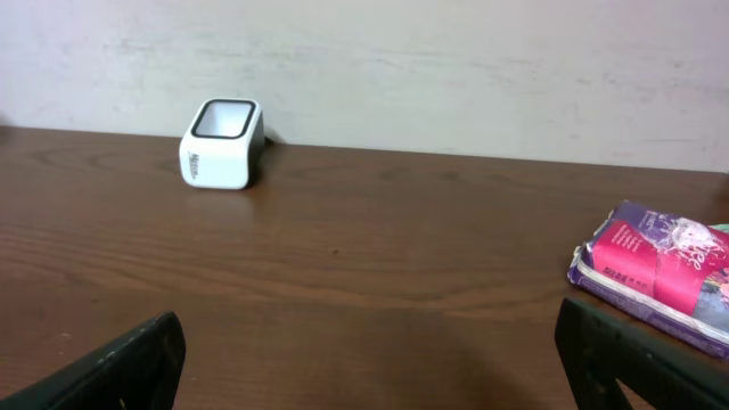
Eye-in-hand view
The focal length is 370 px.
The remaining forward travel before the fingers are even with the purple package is 0.189 m.
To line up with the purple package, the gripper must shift right.
